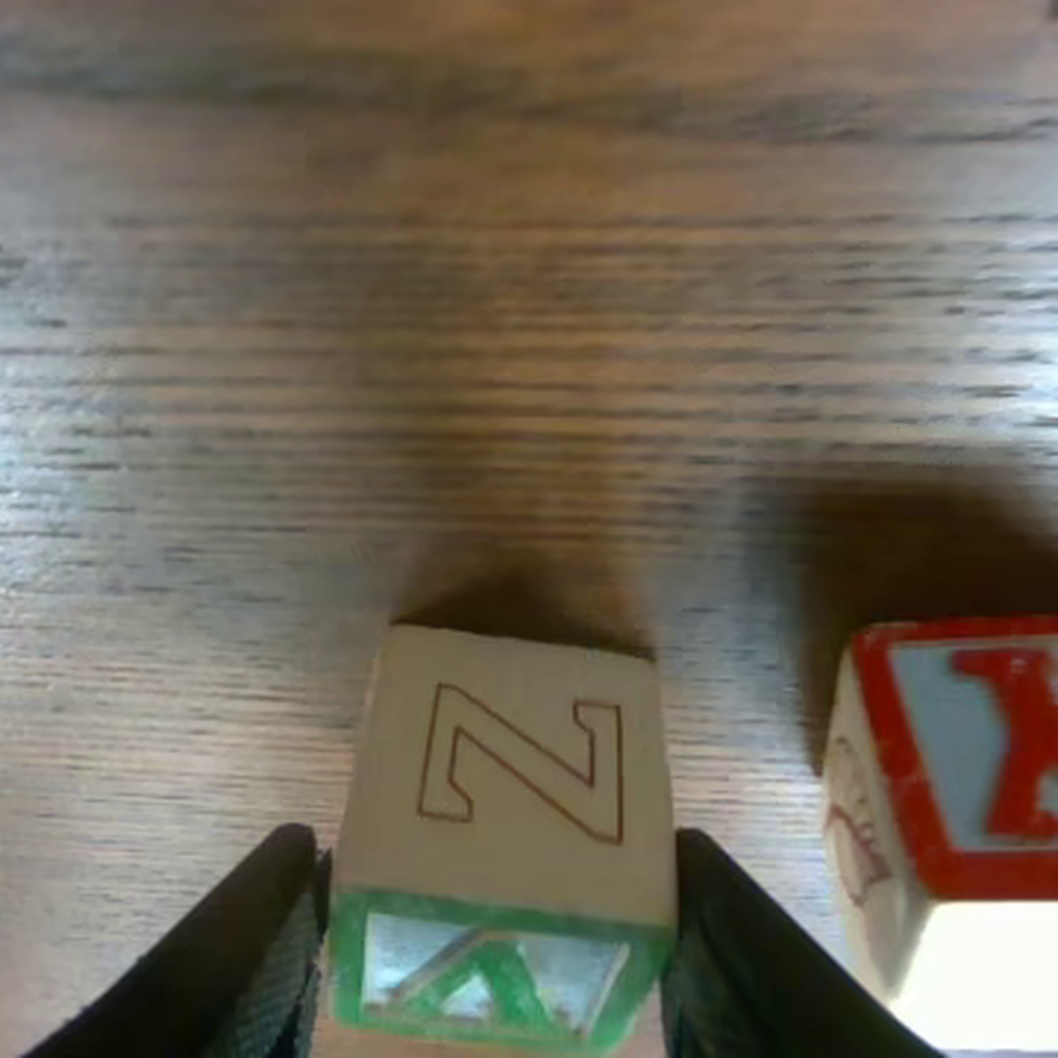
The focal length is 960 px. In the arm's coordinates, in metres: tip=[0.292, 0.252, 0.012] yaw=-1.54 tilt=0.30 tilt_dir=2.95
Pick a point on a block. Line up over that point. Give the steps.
Block: pixel (504, 883)
Where the gripper would land: (483, 876)
Gap right in the image: about 0.002 m
Gap up in the image: about 0.014 m
Image right, in the arm's axes = (cos(yaw), sin(yaw)) = (cos(-1.54), sin(-1.54)) = (0.031, -1.000)
Image up, in the arm's axes = (-sin(yaw), cos(yaw)) = (1.000, 0.031)
Move = gap right * image right + gap up * image up = 0.002 * (0.031, -1.000) + 0.014 * (1.000, 0.031) = (0.014, -0.002) m
Goal = tip + move = (0.292, 0.252) + (0.014, -0.002) = (0.306, 0.250) m
Distance to move = sqrt(0.014^2 + (-0.002)^2) = 0.014 m
Lined up before moving (within 0.02 m)? 0.014 < 0.02, so yes
